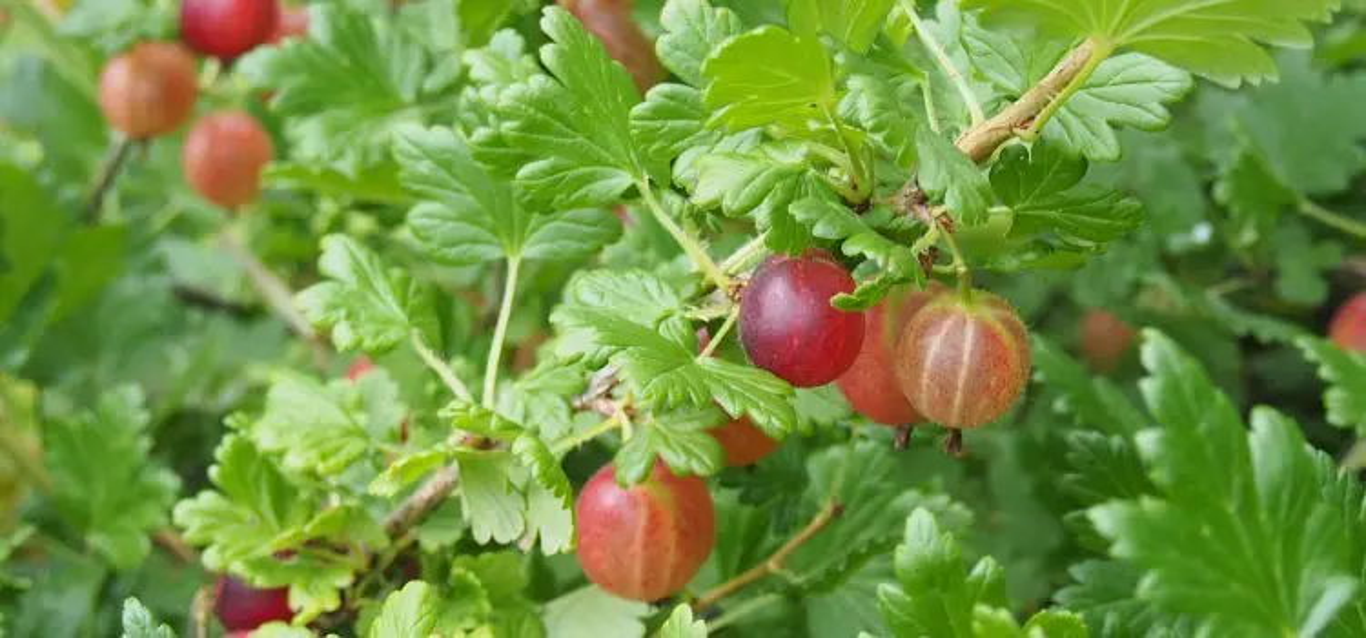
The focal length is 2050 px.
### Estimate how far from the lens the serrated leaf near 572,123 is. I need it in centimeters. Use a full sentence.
The serrated leaf near 572,123 appears at a camera distance of 23.3 cm.

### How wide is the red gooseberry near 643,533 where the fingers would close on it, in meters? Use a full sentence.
From the image, the width of the red gooseberry near 643,533 is estimated at 0.016 m.

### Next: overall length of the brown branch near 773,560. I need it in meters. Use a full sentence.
In real life, the brown branch near 773,560 is about 0.023 m long.

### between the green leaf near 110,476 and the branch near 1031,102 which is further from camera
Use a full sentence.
Between the branch near 1031,102 and the green leaf near 110,476, the one that lies farther from the camera is the green leaf.

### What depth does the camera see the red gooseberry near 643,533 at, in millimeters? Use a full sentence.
The distance from the camera to the red gooseberry near 643,533 is 236 mm.

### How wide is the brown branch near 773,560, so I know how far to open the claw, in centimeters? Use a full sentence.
A gripper closing on the brown branch near 773,560 needs an opening of about 0.2 cm.

